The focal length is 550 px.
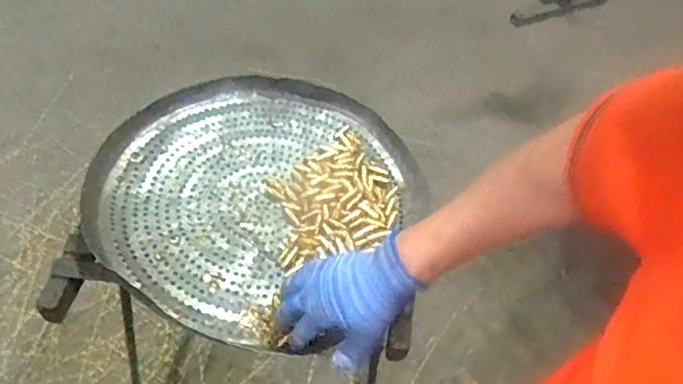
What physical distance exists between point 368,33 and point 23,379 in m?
1.517

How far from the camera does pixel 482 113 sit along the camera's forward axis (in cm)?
202.6

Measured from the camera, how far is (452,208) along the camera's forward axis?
1.531ft

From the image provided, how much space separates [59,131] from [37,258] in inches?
17.21

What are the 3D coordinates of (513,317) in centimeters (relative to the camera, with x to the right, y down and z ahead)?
(43.6, 31.9, 138.8)

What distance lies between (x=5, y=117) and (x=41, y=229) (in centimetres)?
40.6

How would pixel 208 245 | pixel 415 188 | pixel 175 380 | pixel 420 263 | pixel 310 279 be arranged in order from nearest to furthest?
pixel 420 263 → pixel 310 279 → pixel 208 245 → pixel 415 188 → pixel 175 380

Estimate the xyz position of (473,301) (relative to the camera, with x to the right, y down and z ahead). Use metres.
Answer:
(0.334, 0.278, 1.387)

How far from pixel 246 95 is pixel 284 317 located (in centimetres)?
36.8

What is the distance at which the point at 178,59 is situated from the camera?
227.3 centimetres

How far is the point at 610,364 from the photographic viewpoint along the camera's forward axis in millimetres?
223

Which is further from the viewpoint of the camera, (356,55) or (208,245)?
(356,55)

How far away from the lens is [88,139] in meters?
1.661

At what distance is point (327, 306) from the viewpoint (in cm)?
48.6

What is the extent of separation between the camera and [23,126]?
1.595 meters

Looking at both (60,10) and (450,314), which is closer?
(450,314)

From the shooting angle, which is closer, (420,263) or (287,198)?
(420,263)

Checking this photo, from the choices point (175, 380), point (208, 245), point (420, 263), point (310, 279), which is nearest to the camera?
point (420, 263)

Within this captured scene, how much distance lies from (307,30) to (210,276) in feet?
5.325

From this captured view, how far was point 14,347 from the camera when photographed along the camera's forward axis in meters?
1.235

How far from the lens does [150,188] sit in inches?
26.25

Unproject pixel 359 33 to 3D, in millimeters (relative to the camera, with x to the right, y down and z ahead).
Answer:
(66, -588, 2027)

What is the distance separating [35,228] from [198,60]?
3.509ft
